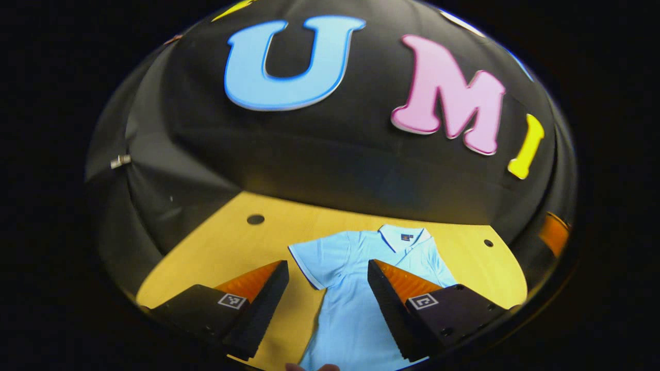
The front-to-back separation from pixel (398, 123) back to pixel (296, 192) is 20 centimetres.
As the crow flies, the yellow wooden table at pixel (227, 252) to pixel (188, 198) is 34 centimetres.
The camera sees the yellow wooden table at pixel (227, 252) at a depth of 30 centimetres.
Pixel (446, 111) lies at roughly 26 centimetres from the camera.
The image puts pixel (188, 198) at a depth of 44 centimetres.
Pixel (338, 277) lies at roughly 29 centimetres from the camera.
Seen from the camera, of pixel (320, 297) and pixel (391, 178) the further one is pixel (391, 178).
